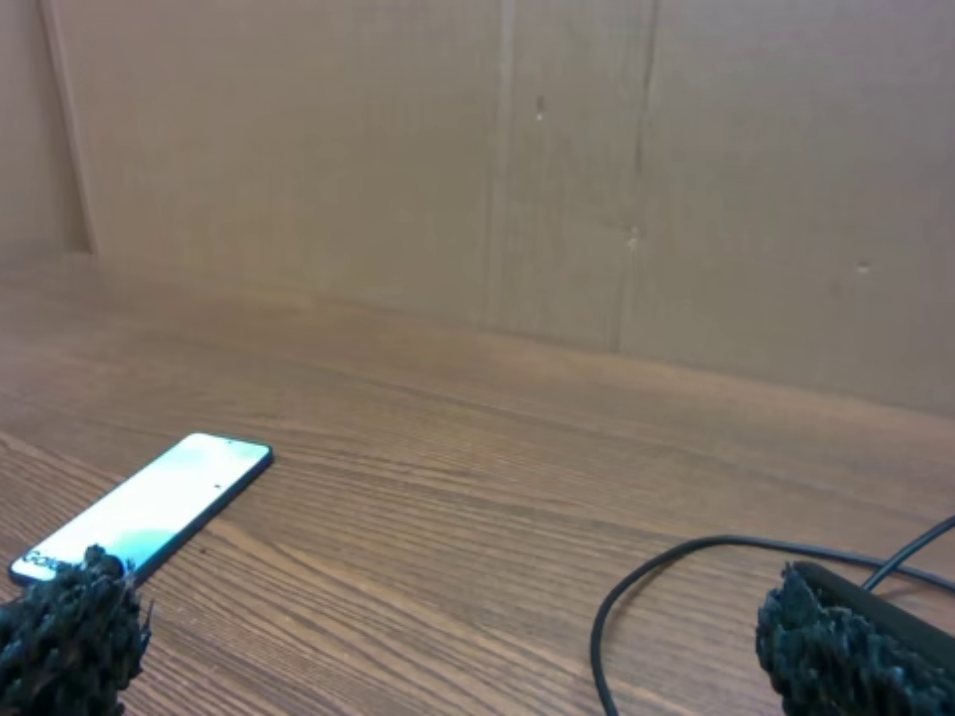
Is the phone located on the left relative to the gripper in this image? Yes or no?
Yes
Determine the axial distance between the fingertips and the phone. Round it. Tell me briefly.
10 inches in the pointing direction.
